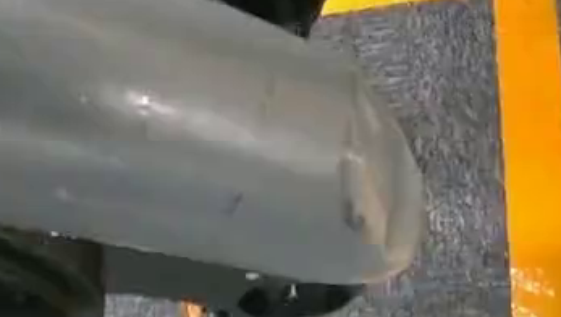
Input: Check whether the distance from the camera to pixel <409, 46> exceeds 19 inches.
Output: yes
Input: For pixel <398, 29> and the yellow floor marking @ <544, 225>, whose distance to the camera is larger?
Output: pixel <398, 29>
Input: How far into the scene is pixel <464, 86>, counting from the camera?
Output: 35.0 inches
Input: Say the depth of pixel <558, 7>.
Output: 36.1 inches
Input: I'd like the distance from the camera to pixel <398, 49>.
Output: 37.4 inches
Input: Straight-line distance, the yellow floor marking @ <544, 225> to pixel <558, 7>?
Output: 12.0 inches
Input: camera to pixel <479, 81> distance pls
Output: 34.9 inches
Input: How far from the camera would you say pixel <445, 241> is?
Output: 30.9 inches
